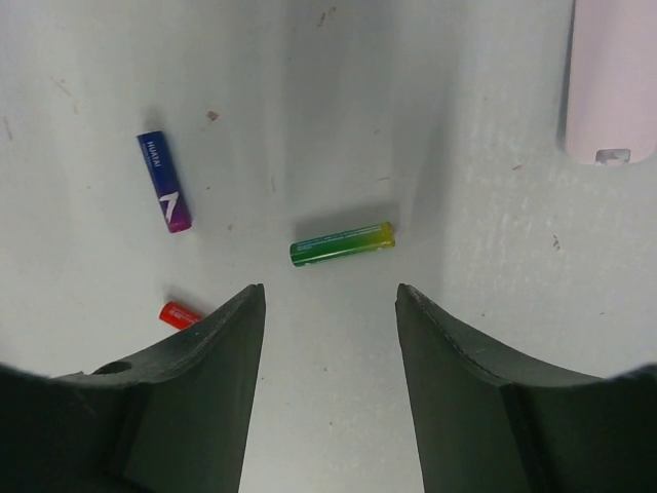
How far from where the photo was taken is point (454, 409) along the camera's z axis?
0.082 m

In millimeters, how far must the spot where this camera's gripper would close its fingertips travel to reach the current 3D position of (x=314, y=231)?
33

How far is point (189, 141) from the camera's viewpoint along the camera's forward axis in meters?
0.168

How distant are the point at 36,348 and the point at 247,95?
0.199 metres

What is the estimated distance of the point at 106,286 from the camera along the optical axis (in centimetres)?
20.5

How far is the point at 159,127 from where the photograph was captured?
0.555ft

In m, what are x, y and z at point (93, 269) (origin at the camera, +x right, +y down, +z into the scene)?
(-0.122, 0.010, 0.203)

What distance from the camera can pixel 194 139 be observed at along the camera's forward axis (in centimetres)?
16.7

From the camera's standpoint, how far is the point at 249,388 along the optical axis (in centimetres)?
12.4

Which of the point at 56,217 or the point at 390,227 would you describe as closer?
the point at 390,227

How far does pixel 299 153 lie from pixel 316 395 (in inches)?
4.65

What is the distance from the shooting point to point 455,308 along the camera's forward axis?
169 millimetres

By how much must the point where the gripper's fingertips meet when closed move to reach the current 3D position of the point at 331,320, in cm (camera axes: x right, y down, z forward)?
(0.0, 1.6, 3.4)

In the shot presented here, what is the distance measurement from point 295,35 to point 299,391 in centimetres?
16.0

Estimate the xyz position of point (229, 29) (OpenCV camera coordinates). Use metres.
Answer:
(-0.039, -0.083, 0.150)

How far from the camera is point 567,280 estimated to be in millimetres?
155

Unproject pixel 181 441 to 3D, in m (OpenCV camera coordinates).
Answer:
(-0.027, 0.034, 0.070)

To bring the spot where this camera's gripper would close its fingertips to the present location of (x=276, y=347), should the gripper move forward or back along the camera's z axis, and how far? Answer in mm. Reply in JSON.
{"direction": "forward", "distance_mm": 45}

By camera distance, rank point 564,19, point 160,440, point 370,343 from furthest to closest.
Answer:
1. point 370,343
2. point 564,19
3. point 160,440

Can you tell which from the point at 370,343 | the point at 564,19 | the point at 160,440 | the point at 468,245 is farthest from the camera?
the point at 370,343

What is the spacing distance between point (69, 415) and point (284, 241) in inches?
5.17

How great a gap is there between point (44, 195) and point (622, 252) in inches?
9.99

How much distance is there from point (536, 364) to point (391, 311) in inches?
3.84

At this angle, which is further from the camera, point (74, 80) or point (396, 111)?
point (74, 80)

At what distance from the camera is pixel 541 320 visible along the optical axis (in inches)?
6.40

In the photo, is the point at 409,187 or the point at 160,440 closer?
the point at 160,440

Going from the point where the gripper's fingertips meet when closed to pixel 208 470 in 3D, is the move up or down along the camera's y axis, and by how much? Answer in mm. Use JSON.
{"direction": "down", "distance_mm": 30}
